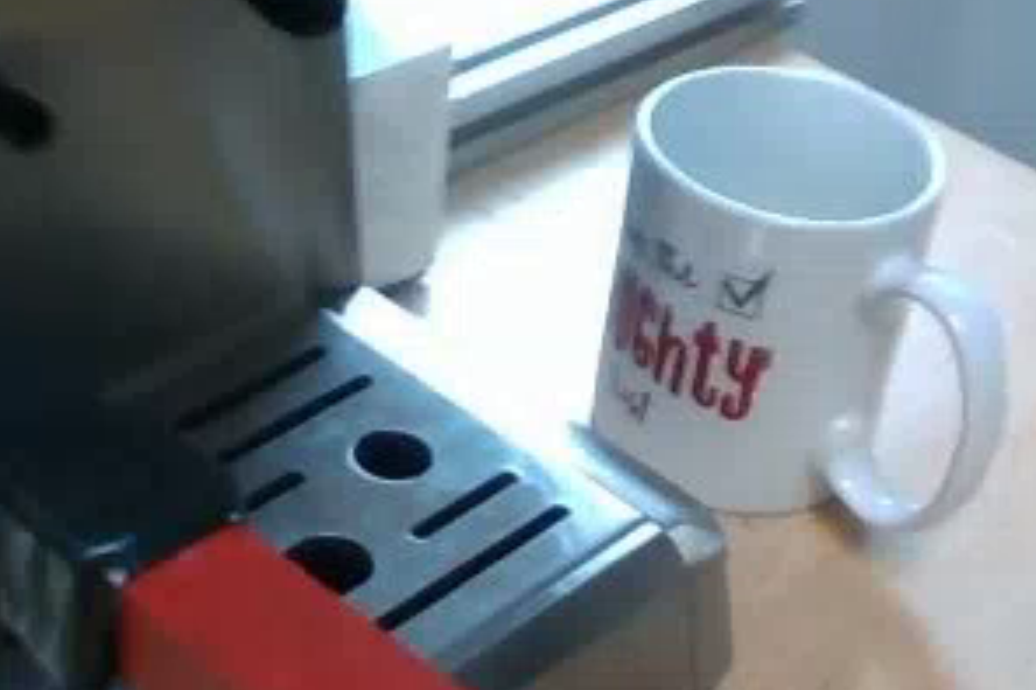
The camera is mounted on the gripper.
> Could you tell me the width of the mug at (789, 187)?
Approx. 9.9 cm
